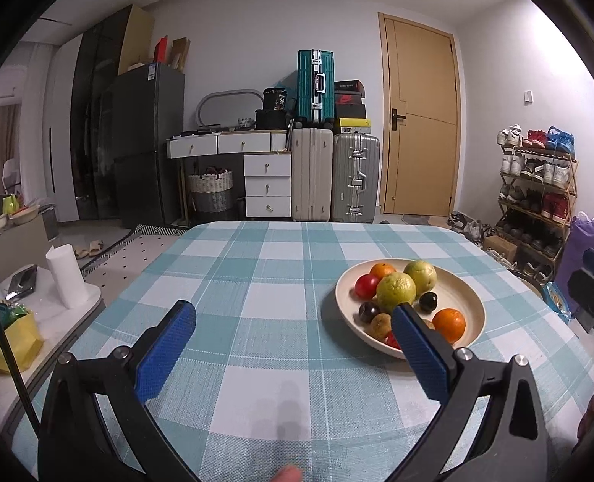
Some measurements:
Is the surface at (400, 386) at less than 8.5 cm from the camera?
No
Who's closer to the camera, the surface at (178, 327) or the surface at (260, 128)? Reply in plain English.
Between the surface at (178, 327) and the surface at (260, 128), the one more in the foreground is the surface at (178, 327).
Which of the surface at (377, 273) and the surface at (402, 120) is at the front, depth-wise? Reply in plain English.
Between the surface at (377, 273) and the surface at (402, 120), the one more in the foreground is the surface at (377, 273).
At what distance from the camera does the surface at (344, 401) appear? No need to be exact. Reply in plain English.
The depth of the surface at (344, 401) is 16 cm.
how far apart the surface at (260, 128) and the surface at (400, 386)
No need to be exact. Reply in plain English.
The surface at (400, 386) lies at a distance from the surface at (260, 128) of about 175 cm.
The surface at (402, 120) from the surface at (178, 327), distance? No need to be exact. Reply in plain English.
The distance separating the surface at (402, 120) and the surface at (178, 327) is roughly 241 cm.
